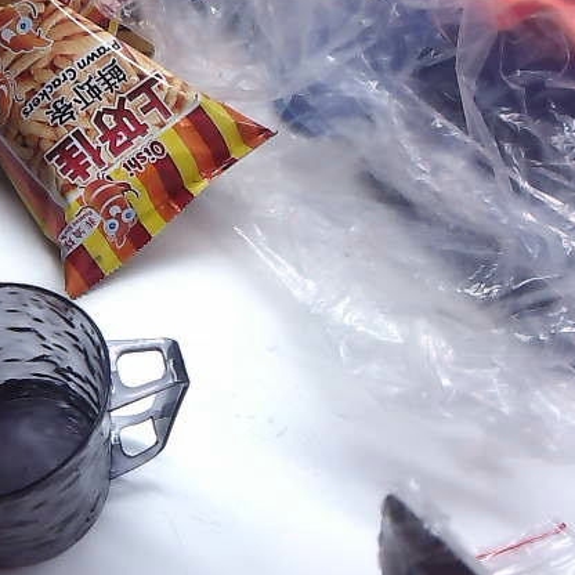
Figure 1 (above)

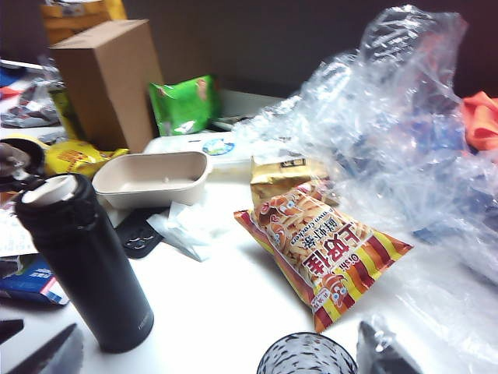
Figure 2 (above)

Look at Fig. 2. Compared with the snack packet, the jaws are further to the left in the image.
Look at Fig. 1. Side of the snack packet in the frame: left.
